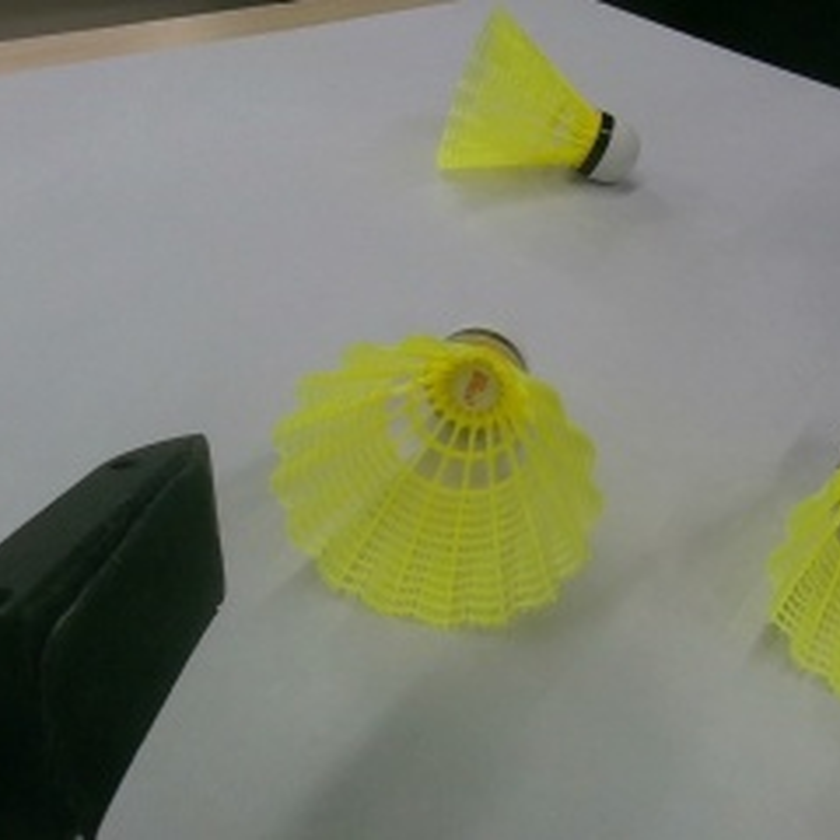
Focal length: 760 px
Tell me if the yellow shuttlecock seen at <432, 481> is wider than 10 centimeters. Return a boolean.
false
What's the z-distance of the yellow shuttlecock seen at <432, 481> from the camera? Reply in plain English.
The distance between the lens and the yellow shuttlecock seen at <432, 481> is 189 millimeters.
